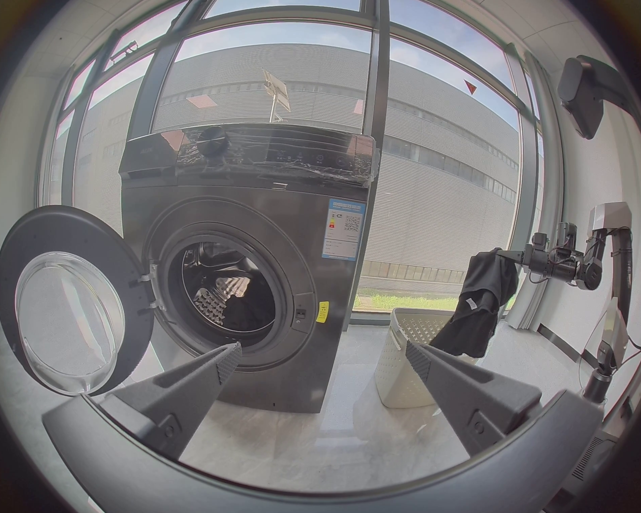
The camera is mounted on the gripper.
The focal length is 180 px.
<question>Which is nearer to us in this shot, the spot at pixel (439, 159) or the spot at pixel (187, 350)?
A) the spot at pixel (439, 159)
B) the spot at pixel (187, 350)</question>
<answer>B)</answer>
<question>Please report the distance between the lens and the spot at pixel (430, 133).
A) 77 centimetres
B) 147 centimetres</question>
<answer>A)</answer>
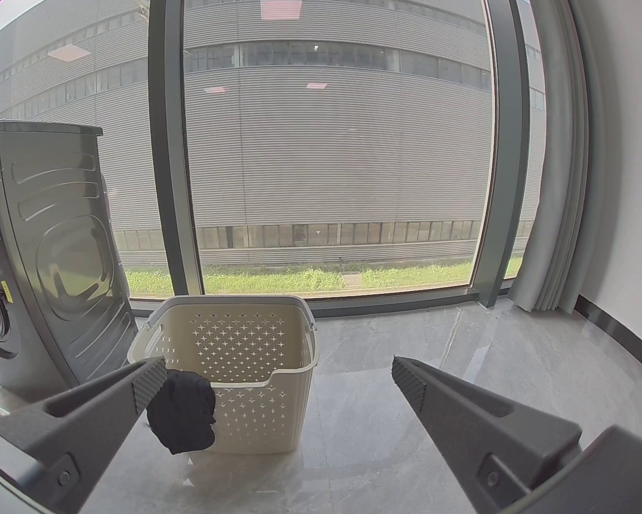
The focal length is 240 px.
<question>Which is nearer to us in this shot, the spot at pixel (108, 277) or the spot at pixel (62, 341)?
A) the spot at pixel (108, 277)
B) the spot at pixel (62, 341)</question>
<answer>B)</answer>
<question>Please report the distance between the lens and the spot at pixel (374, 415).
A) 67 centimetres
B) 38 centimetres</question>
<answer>A)</answer>
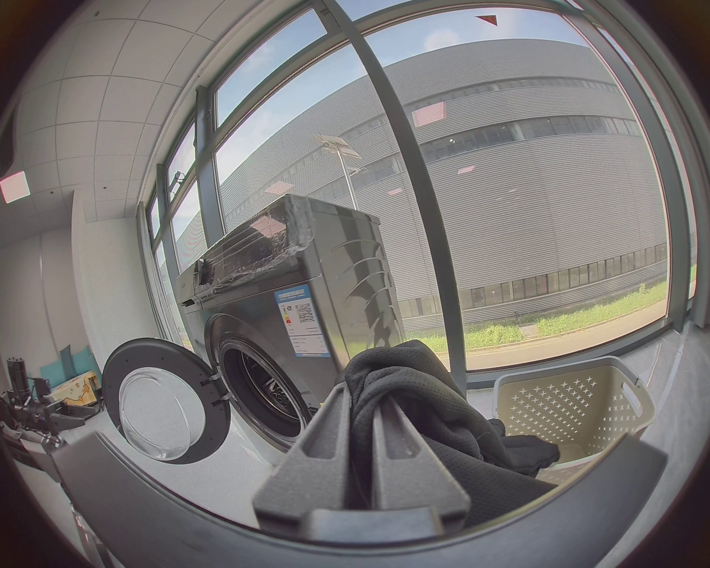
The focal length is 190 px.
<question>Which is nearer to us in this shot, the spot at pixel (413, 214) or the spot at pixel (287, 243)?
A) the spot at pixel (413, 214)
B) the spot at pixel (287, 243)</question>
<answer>B)</answer>
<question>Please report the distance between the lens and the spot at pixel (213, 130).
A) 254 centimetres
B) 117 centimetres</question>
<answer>B)</answer>
